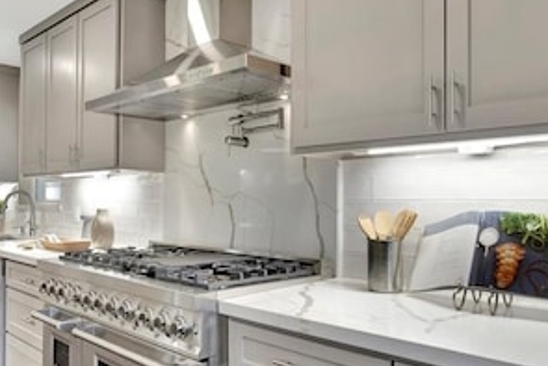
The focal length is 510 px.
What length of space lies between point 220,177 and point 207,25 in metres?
0.72

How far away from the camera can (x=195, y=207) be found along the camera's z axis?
2.66 metres

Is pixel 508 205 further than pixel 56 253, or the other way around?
pixel 56 253

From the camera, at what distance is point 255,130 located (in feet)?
7.66

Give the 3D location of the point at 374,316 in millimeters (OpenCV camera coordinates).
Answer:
(260, 354, 1346)

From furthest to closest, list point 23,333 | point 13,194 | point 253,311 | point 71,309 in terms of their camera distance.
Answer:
point 13,194, point 23,333, point 71,309, point 253,311

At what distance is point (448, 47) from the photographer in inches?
55.0

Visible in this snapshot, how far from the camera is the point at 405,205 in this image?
1830 mm

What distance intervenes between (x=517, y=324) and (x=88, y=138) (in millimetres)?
2383

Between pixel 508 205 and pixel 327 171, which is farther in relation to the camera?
pixel 327 171

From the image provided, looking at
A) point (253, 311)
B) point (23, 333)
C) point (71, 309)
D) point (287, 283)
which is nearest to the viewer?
point (253, 311)

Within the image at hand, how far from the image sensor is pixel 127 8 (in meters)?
2.68

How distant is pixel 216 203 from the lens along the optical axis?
2.53 meters

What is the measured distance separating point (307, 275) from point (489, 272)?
733mm

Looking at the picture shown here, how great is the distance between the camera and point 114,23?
2.70m

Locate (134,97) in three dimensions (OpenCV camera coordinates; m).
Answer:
(-0.61, -0.37, 2.19)

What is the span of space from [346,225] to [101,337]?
1077mm

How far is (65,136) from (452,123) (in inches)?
95.7

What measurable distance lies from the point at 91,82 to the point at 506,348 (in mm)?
2514

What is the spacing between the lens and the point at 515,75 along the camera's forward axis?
1.29 metres

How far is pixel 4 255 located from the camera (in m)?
2.87

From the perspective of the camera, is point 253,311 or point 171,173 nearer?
point 253,311

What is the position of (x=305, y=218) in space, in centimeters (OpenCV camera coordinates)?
(13, 15, 212)
